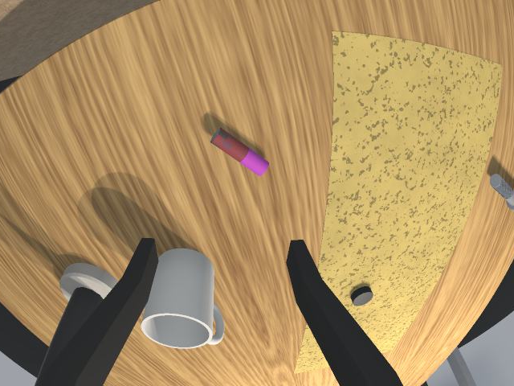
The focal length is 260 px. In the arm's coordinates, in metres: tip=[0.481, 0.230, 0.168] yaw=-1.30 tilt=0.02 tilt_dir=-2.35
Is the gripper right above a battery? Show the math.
Battery: at (239, 152)
Where the gripper would land: (222, 154)
Gap right in the picture ≈ 0.013 m
Gap up in the picture ≈ 0.008 m
Picture right, in the arm's axes = (cos(yaw), sin(yaw)) = (cos(-1.30), sin(-1.30)) = (0.267, -0.964)
Picture up, in the arm's axes = (-sin(yaw), cos(yaw)) = (0.964, 0.267)
Move = gap right × picture right + gap up × picture up = 0.013 × (0.267, -0.964) + 0.008 × (0.964, 0.267) = (0.011, -0.010) m
Goal = tip + move = (0.481, 0.230) + (0.011, -0.010) = (0.492, 0.220) m
Distance to move = √(0.011² + (-0.010)²) = 0.015 m
Lined up (within 0.02 m)? 0.015 < 0.02, so yes
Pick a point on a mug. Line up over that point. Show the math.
Mug: at (182, 297)
Where the gripper would land: (222, 154)
Gap right in the picture ≈ -0.035 m
Gap up in the picture ≈ -0.106 m
Picture right, in the arm's axes = (cos(yaw), sin(yaw)) = (cos(-1.30), sin(-1.30)) = (0.267, -0.964)
Picture up, in the arm's axes = (-sin(yaw), cos(yaw)) = (0.964, 0.267)
Move = gap right × picture right + gap up × picture up = -0.035 × (0.267, -0.964) + (-0.106) × (0.964, 0.267) = (-0.112, 0.005) m
Goal = tip + move = (0.481, 0.230) + (-0.112, 0.005) = (0.369, 0.235) m
Distance to move = √((-0.112)² + 0.005²) = 0.112 m
Lined up before moving (within 0.02 m)? 0.112 ≥ 0.02, so no
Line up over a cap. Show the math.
Cap: at (361, 296)
Where the gripper would land: (222, 154)
Gap right in the picture ≈ 0.190 m
Gap up in the picture ≈ -0.191 m
Picture right, in the arm's axes = (cos(yaw), sin(yaw)) = (cos(-1.30), sin(-1.30)) = (0.267, -0.964)
Picture up, in the arm's axes = (-sin(yaw), cos(yaw)) = (0.964, 0.267)
Move = gap right × picture right + gap up × picture up = 0.190 × (0.267, -0.964) + (-0.191) × (0.964, 0.267) = (-0.133, -0.234) m
Goal = tip + move = (0.481, 0.230) + (-0.133, -0.234) = (0.348, -0.004) m
Distance to move = √((-0.133)² + (-0.234)²) = 0.269 m
Lined up before moving (within 0.02 m)? 0.269 ≥ 0.02, so no
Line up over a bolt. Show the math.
Bolt: at (507, 192)
Where the gripper would land: (222, 154)
Gap right in the picture ≈ 0.389 m
Gap up in the picture ≈ -0.018 m
Picture right, in the arm's axes = (cos(yaw), sin(yaw)) = (cos(-1.30), sin(-1.30)) = (0.267, -0.964)
Picture up, in the arm's axes = (-sin(yaw), cos(yaw)) = (0.964, 0.267)
Move = gap right × picture right + gap up × picture up = 0.389 × (0.267, -0.964) + (-0.018) × (0.964, 0.267) = (0.087, -0.380) m
Goal = tip + move = (0.481, 0.230) + (0.087, -0.380) = (0.568, -0.150) m
Distance to move = √(0.087² + (-0.380)²) = 0.390 m
Lined up before moving (within 0.02 m)? 0.390 ≥ 0.02, so no
